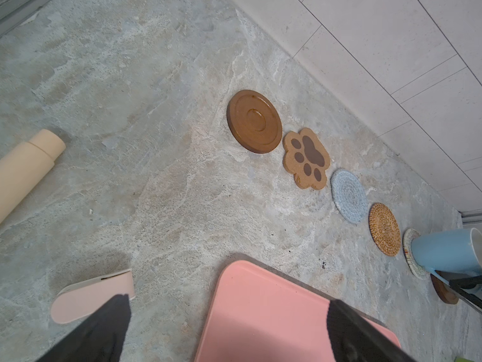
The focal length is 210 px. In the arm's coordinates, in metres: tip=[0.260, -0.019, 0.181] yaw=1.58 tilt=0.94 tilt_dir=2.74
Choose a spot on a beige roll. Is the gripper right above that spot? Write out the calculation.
Beige roll: pixel (4, 193)
Going straight down, the gripper lands at: (156, 280)
Error right in the image ≈ -0.138 m
Error up in the image ≈ 0.067 m
Image right, in the arm's axes = (cos(yaw), sin(yaw)) = (cos(1.58), sin(1.58)) = (-0.009, 1.000)
Image up, in the arm's axes = (-sin(yaw), cos(yaw)) = (-1.000, -0.009)
Move = error right * image right + error up * image up = -0.138 * (-0.009, 1.000) + 0.067 * (-1.000, -0.009) = (-0.066, -0.139) m
New position = tip + move = (0.260, -0.019) + (-0.066, -0.139) = (0.194, -0.158) m
Length of the move = sqrt((-0.066)^2 + (-0.139)^2) = 0.154 m
Lined up (within 0.02 m)? 0.154 >= 0.02, so no
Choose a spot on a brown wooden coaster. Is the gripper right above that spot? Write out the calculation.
Brown wooden coaster: pixel (253, 119)
Going straight down, the gripper lands at: (156, 280)
Error right in the image ≈ 0.131 m
Error up in the image ≈ 0.236 m
Image right, in the arm's axes = (cos(yaw), sin(yaw)) = (cos(1.58), sin(1.58)) = (-0.009, 1.000)
Image up, in the arm's axes = (-sin(yaw), cos(yaw)) = (-1.000, -0.009)
Move = error right * image right + error up * image up = 0.131 * (-0.009, 1.000) + 0.236 * (-1.000, -0.009) = (-0.237, 0.129) m
New position = tip + move = (0.260, -0.019) + (-0.237, 0.129) = (0.023, 0.110) m
Length of the move = sqrt((-0.237)^2 + 0.129^2) = 0.270 m
Lined up (within 0.02 m)? 0.270 >= 0.02, so no
